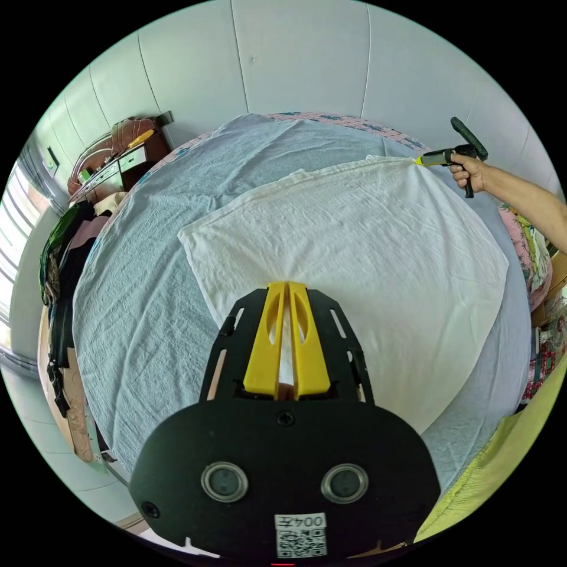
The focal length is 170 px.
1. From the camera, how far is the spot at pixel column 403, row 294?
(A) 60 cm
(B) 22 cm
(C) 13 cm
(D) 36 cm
B
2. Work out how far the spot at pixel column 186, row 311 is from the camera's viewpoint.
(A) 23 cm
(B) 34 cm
A
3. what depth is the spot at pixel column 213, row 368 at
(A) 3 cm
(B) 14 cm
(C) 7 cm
C
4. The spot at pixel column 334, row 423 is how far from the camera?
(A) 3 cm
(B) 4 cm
B
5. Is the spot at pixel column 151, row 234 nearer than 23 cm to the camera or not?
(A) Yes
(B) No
B
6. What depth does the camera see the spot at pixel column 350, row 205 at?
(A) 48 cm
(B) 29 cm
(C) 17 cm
B
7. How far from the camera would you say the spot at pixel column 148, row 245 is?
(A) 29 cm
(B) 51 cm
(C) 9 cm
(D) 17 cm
A
